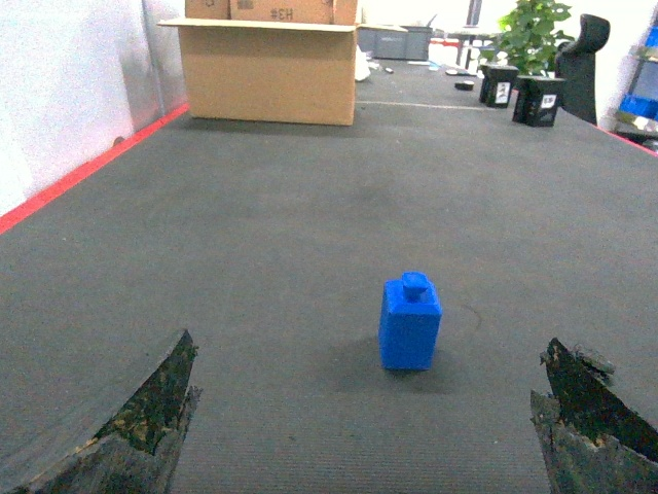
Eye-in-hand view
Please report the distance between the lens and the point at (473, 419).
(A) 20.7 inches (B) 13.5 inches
B
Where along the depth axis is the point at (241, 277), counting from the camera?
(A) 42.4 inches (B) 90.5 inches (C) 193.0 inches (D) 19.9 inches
D
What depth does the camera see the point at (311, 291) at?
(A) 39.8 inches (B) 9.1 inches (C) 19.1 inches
C
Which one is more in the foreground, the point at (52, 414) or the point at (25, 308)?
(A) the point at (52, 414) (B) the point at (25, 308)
A
